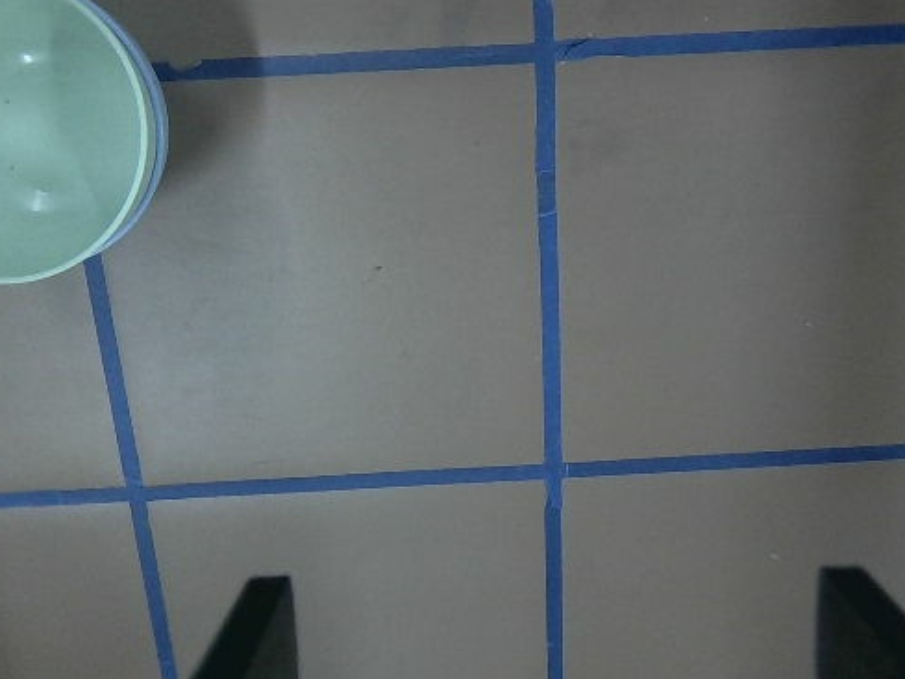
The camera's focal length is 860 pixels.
Q1. How far should I advance the hand so its fingertips are level with the green bowl seen at (28,113)?
A1. 11.1 in

Q2. Operator question: how far should I jog the arm left/right and up/down to center on the green bowl seen at (28,113)?
A2. left by 9.5 in and up by 4.4 in

